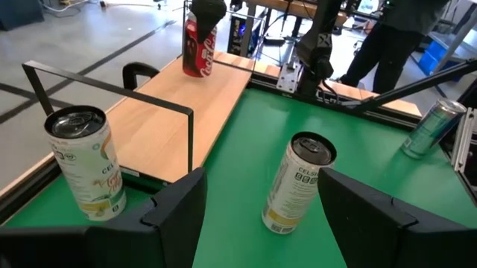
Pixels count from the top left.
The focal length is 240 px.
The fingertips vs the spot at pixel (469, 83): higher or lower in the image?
lower
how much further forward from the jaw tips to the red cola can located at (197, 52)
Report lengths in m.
0.420
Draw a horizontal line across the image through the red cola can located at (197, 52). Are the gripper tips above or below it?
below
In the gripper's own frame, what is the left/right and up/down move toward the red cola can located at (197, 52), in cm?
9.9 left, 4.9 up
